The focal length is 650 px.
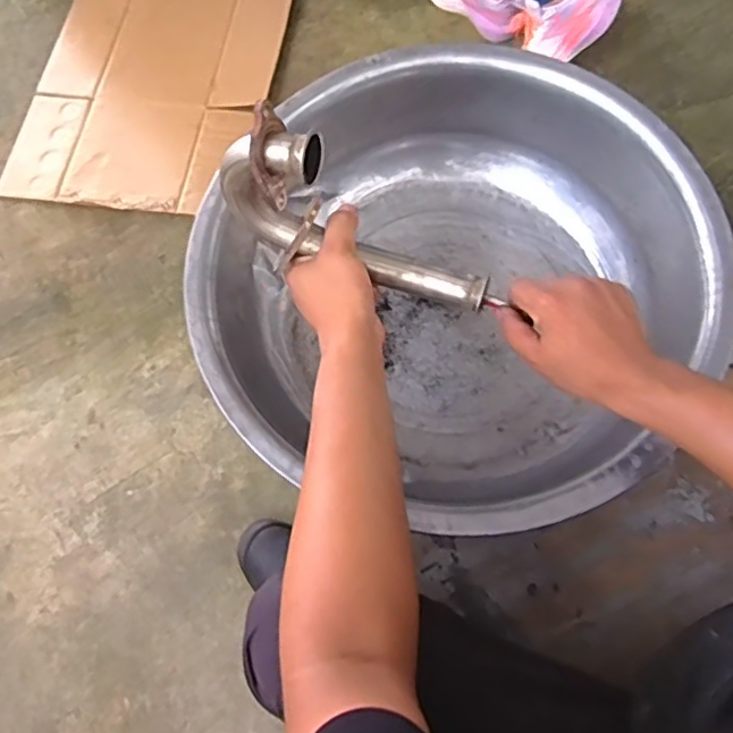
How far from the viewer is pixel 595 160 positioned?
2.285 ft

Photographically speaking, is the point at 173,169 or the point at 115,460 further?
the point at 173,169

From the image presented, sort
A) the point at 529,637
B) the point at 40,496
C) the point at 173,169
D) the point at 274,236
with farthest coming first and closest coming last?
the point at 173,169 > the point at 40,496 > the point at 529,637 > the point at 274,236

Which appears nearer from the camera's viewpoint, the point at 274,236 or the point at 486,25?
the point at 274,236

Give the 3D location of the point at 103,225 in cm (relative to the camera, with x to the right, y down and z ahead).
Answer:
(-50.6, -27.3, 124.6)

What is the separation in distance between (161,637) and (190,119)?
38.01 inches

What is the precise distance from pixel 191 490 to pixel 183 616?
189 millimetres

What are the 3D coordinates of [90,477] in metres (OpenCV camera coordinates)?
(-0.455, 0.181, 1.082)

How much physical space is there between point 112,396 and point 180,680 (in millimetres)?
463

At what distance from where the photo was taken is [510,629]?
0.643 meters

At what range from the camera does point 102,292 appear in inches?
47.28

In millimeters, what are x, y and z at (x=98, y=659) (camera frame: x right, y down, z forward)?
(-395, 431, 978)

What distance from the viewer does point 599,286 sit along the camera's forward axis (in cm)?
50.0

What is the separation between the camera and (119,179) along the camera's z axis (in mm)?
1272

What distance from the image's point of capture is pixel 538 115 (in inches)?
27.75

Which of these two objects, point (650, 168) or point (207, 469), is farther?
point (207, 469)

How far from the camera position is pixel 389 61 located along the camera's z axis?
693 mm

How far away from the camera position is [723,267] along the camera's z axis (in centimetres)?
59.4

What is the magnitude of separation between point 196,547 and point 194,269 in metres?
0.573

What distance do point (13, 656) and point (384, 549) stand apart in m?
0.845

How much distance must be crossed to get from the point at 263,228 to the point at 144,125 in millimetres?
941

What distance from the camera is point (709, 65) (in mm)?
1295

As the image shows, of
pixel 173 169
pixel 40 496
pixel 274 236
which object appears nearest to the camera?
pixel 274 236
